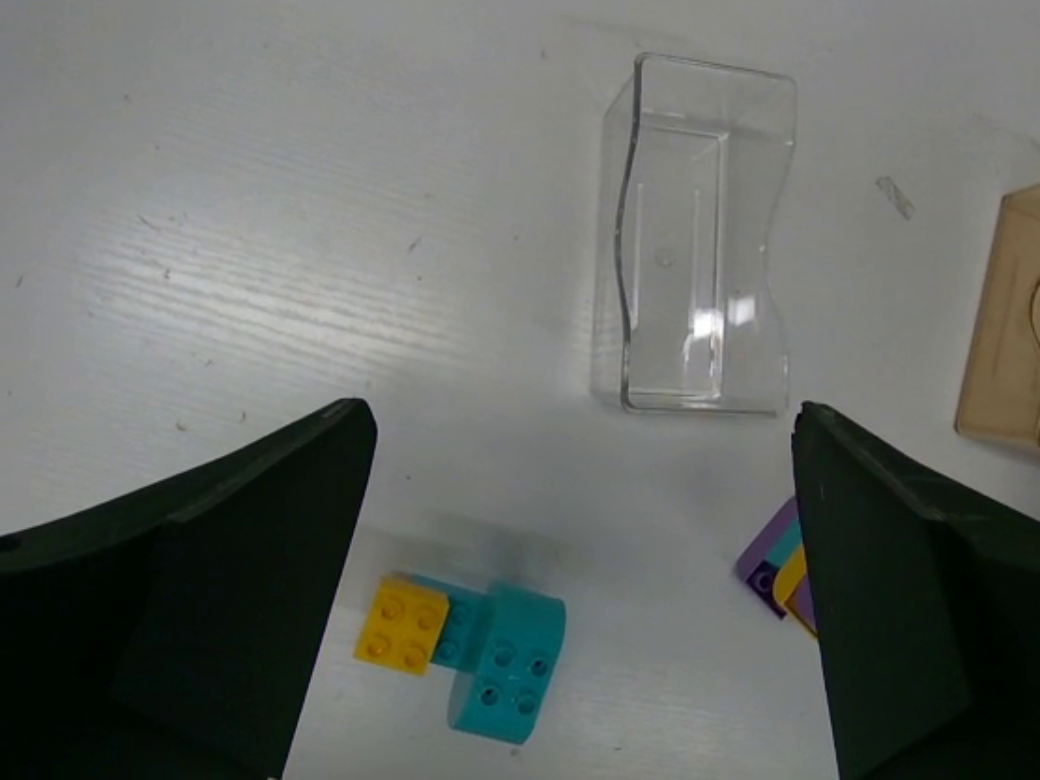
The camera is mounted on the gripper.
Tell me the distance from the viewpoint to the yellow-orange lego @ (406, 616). 12.2 in
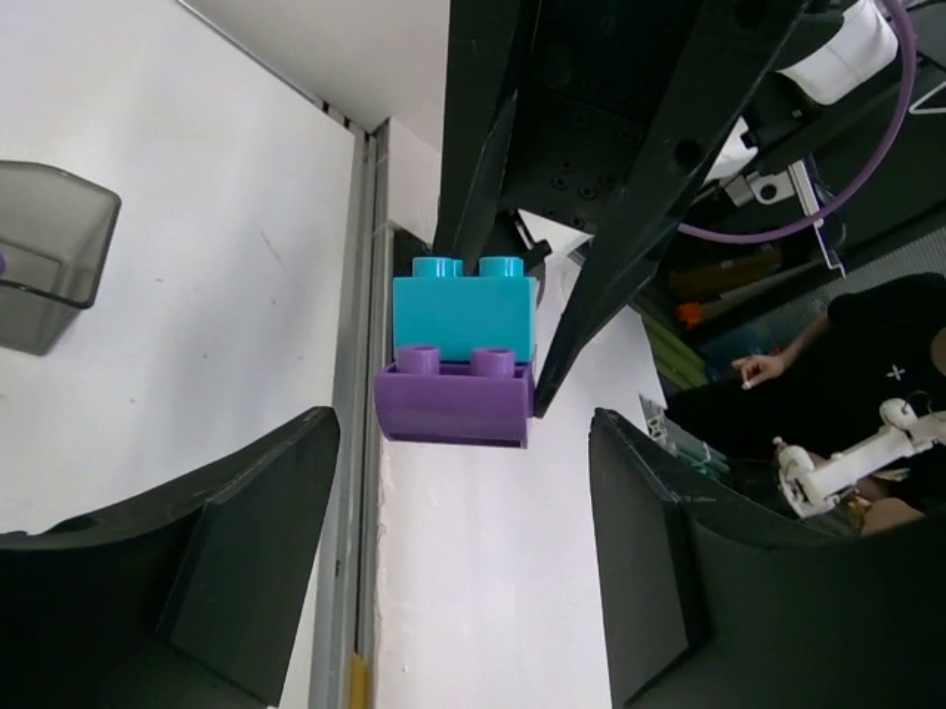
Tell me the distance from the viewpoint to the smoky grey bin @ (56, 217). 12.7 in
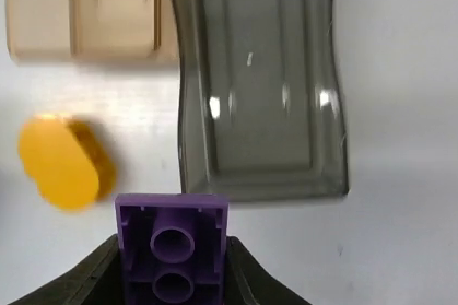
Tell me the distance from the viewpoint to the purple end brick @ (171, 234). 5.1 in
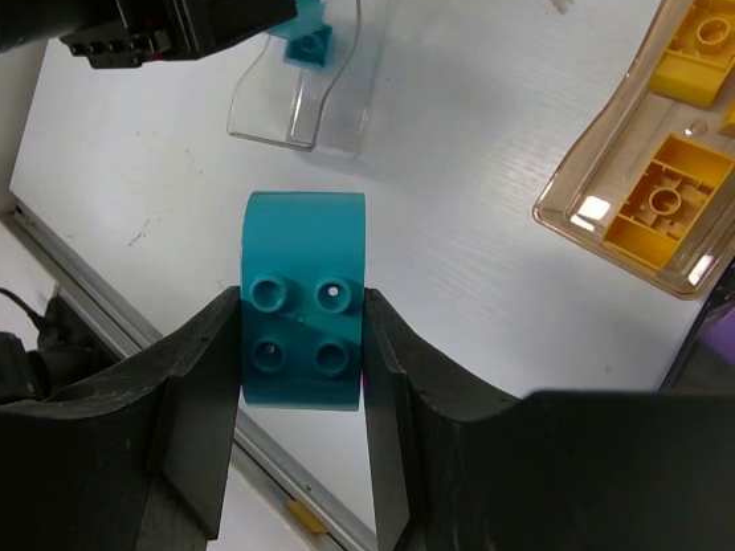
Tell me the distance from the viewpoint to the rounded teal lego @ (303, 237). 5.2 in
